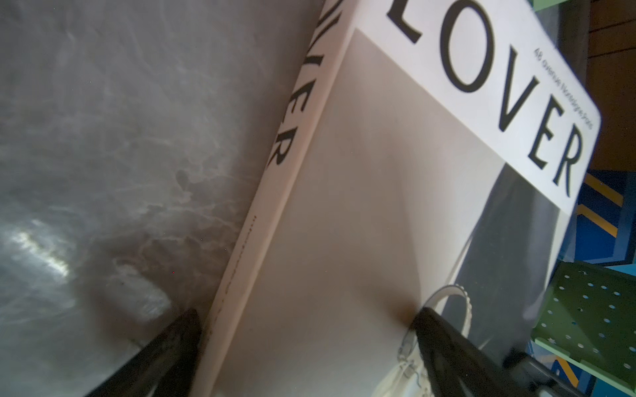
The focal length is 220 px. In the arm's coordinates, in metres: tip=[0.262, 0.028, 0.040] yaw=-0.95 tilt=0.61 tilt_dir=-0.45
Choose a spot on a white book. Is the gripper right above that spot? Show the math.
White book: pixel (434, 145)
Spot straight below the gripper: (279, 288)
Gap right in the picture ≈ 0.042 m
Gap up in the picture ≈ 0.069 m
Picture right, in the arm's axes = (cos(yaw), sin(yaw)) = (cos(-0.95), sin(-0.95)) = (0.582, -0.813)
Picture up, in the arm's axes = (-sin(yaw), cos(yaw)) = (0.813, 0.582)
Move = gap right * picture right + gap up * picture up = 0.042 * (0.582, -0.813) + 0.069 * (0.813, 0.582) = (0.081, 0.006) m
Target = tip + move = (0.262, 0.028) + (0.081, 0.006) = (0.343, 0.034) m
Distance to move = sqrt(0.081^2 + 0.006^2) = 0.081 m
Lined up (within 0.02 m)? 0.081 >= 0.02, so no
